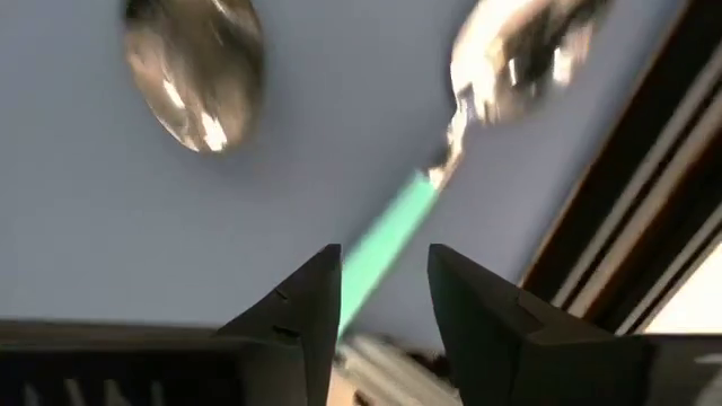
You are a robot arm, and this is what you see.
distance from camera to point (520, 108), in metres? approx. 0.136 metres
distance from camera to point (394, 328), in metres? approx. 0.192 metres
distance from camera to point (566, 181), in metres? approx. 0.157 metres
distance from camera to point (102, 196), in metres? approx. 0.131 metres
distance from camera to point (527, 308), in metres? approx. 0.068 metres
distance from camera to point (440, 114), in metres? approx. 0.133 metres
